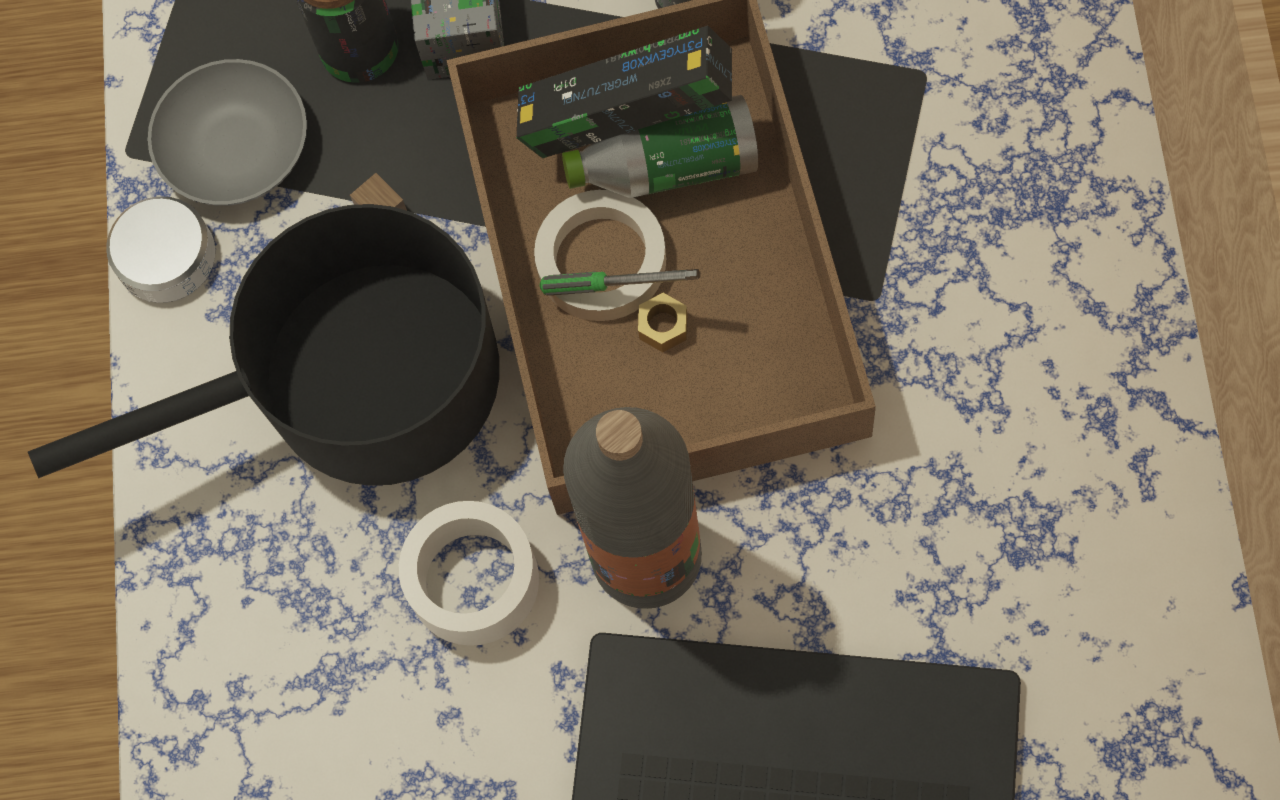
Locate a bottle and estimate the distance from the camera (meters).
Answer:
(670, 153), 1.775 meters

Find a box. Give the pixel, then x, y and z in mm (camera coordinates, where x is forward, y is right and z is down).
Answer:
(625,92), at (1735, -11, -242)

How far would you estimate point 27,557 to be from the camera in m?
2.773

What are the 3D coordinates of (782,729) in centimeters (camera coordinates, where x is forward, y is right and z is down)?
(168.2, 10.9, 25.1)

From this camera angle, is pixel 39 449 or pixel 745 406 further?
pixel 745 406

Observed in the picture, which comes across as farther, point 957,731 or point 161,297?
point 161,297

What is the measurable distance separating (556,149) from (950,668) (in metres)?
0.523

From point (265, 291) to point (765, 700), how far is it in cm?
51.3

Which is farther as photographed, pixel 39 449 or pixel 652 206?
pixel 652 206

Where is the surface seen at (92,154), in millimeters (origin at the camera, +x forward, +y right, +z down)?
(2954, -734, -329)

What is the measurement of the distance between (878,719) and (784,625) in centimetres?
10.5

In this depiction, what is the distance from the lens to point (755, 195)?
6.029 ft

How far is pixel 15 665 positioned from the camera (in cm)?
272.8

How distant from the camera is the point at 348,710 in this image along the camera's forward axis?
5.643 feet

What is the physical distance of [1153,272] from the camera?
1.798 m

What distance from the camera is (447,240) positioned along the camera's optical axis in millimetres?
1726

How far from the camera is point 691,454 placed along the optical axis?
1.697 m

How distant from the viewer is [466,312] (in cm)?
181.9

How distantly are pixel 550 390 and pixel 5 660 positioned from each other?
1.225 m
